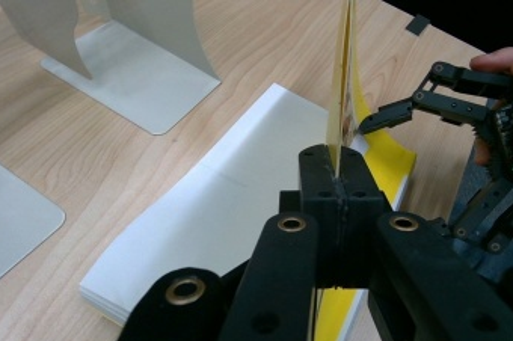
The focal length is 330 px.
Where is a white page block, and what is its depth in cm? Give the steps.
Position in the image: (225, 196)
Edge pixels: (111, 317), (324, 109)
Apparent size = sqrt((324 - 111)**2 + (317 - 109)**2) = 298 px
Actual size ~ 24.0 cm
Distance from the camera = focal length * actual size / apparent size = 330 * 24.0 / 298 = 26.6 cm
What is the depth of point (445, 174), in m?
0.31
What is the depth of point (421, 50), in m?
0.40
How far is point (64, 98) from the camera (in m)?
0.27
